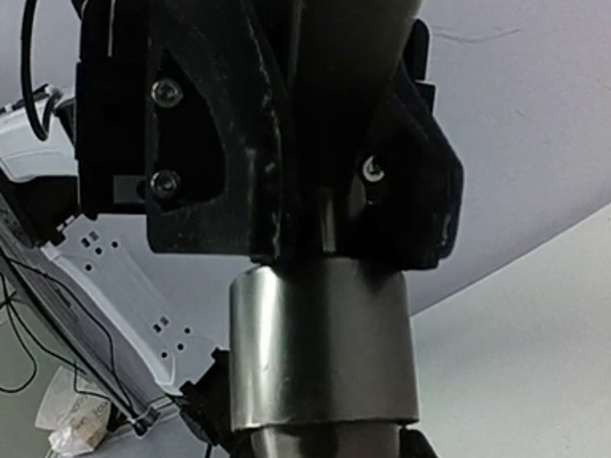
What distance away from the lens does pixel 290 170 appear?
0.07m

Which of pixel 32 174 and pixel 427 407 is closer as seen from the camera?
pixel 32 174

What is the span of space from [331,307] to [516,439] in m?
0.44

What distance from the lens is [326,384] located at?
0.07 m

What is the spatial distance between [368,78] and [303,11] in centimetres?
1.4

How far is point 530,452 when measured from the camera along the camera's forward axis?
42.1cm

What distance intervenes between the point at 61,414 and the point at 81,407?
4.7 cm

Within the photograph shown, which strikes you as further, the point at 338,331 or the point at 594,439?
the point at 594,439

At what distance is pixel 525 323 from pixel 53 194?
1.622 ft

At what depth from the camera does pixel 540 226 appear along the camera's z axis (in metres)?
0.67

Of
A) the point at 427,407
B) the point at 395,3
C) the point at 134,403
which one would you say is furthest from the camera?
the point at 134,403

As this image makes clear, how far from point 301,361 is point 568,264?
604 millimetres

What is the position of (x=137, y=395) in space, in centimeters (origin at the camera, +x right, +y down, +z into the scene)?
(-26.5, 26.5, 81.7)

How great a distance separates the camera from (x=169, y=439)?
0.76 m

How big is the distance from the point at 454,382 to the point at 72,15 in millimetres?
610

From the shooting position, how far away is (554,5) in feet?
1.84

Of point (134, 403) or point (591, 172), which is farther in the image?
point (134, 403)

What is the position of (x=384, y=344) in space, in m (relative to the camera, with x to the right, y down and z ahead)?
(0.011, 0.017, 0.079)

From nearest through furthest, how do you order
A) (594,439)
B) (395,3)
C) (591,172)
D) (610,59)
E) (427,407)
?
(395,3) → (594,439) → (427,407) → (610,59) → (591,172)

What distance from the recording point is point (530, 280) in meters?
0.61

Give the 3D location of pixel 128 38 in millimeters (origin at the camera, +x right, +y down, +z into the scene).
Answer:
(-47, -49, 131)

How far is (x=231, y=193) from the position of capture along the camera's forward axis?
0.263 feet

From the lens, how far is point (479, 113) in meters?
0.62
